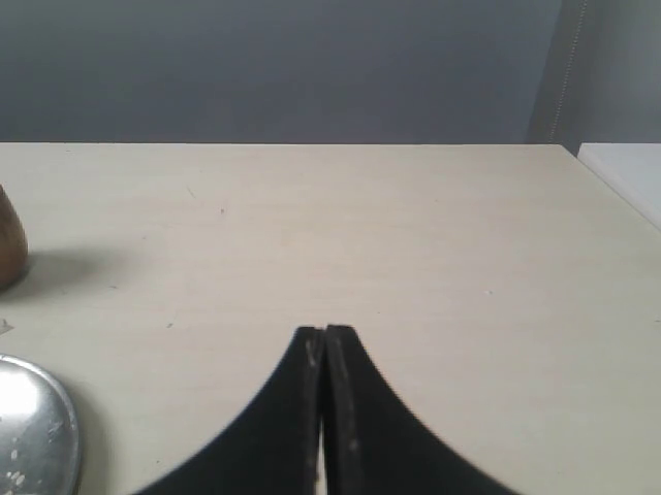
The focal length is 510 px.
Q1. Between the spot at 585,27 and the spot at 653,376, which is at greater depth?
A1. spot at 585,27

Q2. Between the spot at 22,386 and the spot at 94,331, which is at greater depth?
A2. spot at 94,331

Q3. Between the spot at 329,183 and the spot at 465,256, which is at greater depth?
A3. spot at 329,183

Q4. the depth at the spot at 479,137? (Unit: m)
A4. 0.98

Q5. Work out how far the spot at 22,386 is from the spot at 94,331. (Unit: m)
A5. 0.06

